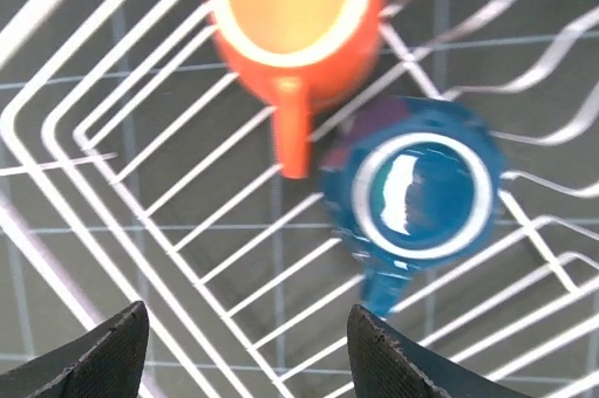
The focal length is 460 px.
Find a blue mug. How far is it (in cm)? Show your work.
Pixel: (410, 172)
Endpoints: (342, 236), (487, 129)
Size in pixels = sqrt((487 - 342)^2 + (236 - 129)^2) = 180 px
True size: about 6.8 cm
Depth = focal length * true size / size in pixels = 460 * 6.8 / 180 = 17.4 cm
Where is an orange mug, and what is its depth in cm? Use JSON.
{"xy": [298, 38], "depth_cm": 17.1}
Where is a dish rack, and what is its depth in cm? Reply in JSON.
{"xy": [69, 166], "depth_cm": 33.7}
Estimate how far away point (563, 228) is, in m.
0.286
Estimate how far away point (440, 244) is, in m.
0.173
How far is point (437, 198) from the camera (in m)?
0.170
